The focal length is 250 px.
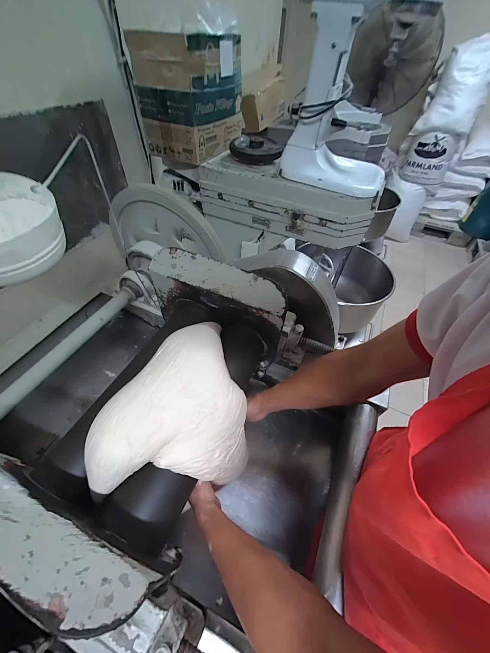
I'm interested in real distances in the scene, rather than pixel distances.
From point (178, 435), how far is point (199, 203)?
96.1 cm

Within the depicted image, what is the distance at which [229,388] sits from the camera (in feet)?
1.44

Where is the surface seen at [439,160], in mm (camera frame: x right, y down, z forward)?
(1601, -1371, 2044)

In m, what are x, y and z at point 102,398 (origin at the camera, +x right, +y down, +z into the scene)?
(-0.270, 0.136, 0.469)

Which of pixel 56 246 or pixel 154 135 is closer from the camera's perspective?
pixel 56 246

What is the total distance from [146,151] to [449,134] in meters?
2.29

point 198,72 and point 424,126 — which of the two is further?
point 424,126

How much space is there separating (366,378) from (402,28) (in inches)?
31.44

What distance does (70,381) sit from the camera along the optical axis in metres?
0.82

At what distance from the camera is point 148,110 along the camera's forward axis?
2.766 feet

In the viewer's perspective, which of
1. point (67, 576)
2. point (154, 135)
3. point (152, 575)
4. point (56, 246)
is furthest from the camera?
point (154, 135)

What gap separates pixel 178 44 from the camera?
2.265 ft

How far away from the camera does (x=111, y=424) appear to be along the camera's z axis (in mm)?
359

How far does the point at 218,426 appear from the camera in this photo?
0.41m

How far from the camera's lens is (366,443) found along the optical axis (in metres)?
0.56

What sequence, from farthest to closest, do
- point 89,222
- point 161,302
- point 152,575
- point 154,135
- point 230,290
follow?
point 89,222
point 154,135
point 161,302
point 230,290
point 152,575

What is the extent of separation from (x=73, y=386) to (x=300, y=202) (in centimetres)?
97.6

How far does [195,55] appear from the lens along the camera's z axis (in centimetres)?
72.1

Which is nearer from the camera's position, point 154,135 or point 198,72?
point 198,72

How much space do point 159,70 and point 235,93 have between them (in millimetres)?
283

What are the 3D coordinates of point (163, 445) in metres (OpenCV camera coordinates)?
(-0.119, 0.174, 0.363)

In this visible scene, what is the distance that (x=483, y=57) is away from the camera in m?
1.57

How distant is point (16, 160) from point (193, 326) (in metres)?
0.82
